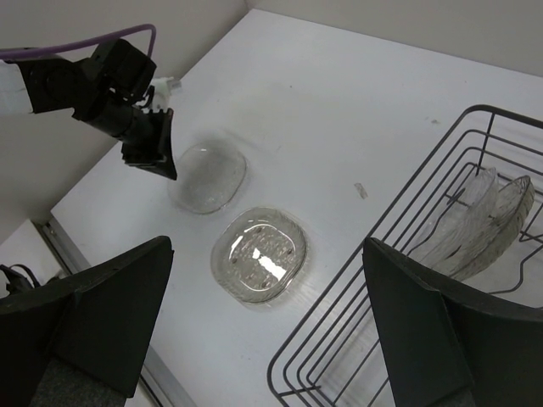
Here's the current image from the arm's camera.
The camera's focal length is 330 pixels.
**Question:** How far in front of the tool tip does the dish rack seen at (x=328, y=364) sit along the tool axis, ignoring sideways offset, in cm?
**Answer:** That'd be 3.0 cm.

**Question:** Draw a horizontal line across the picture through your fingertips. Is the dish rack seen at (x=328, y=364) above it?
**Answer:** No.

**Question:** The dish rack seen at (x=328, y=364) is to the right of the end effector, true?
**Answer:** Yes.

